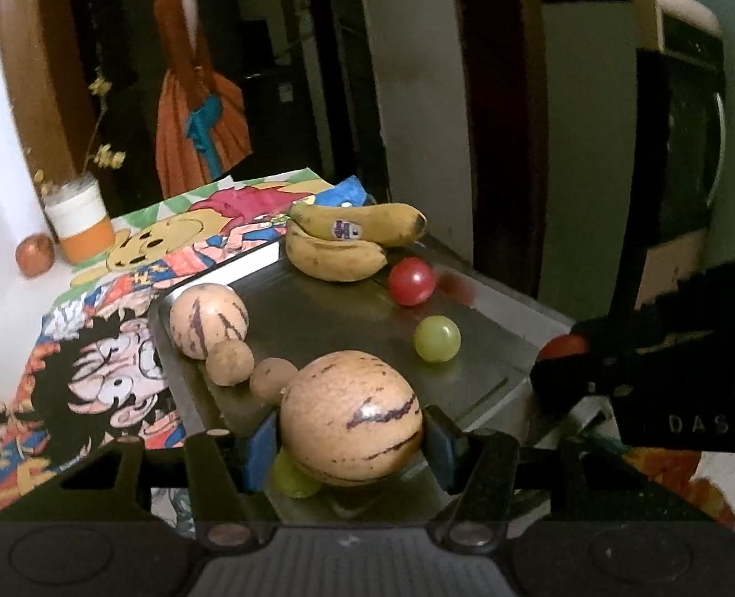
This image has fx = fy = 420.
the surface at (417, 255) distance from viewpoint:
12 inches.
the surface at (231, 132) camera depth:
48 inches.
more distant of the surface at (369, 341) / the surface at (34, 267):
The surface at (34, 267).
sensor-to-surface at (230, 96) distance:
47 inches.
